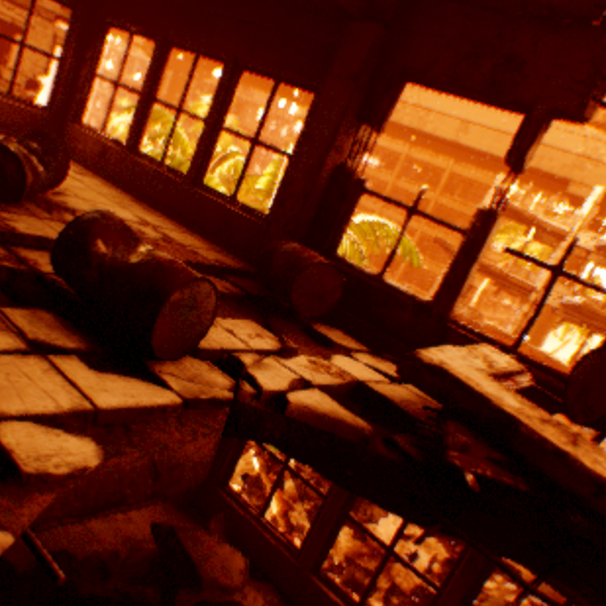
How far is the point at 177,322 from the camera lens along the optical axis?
11.5 feet

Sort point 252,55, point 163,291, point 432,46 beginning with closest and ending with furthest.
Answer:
point 163,291
point 432,46
point 252,55

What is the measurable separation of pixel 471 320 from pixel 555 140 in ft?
48.8

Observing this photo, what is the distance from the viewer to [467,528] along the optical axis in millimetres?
3729

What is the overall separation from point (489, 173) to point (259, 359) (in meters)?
58.4

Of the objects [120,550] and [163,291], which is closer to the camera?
[163,291]

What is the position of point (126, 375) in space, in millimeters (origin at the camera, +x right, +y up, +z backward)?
(-978, -407, -3348)

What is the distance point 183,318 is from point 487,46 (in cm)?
394

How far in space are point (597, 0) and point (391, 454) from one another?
152 inches

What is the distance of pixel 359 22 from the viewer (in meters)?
6.25

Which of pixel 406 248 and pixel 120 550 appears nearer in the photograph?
pixel 120 550

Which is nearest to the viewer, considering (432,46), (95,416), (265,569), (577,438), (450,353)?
(95,416)

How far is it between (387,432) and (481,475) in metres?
0.76

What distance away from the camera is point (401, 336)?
604 centimetres

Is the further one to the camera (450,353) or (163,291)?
(450,353)

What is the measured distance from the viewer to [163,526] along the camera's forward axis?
580 centimetres

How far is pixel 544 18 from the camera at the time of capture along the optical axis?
217 inches

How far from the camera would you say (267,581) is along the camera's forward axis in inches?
260

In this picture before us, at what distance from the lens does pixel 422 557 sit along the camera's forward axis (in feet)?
64.8

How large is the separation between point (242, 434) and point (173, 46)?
6.28 m

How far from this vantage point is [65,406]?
2642 millimetres

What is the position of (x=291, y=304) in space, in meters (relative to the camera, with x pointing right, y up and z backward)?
(-0.13, -0.04, -5.71)

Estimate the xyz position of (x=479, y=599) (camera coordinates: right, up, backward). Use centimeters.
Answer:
(513, -879, -1844)
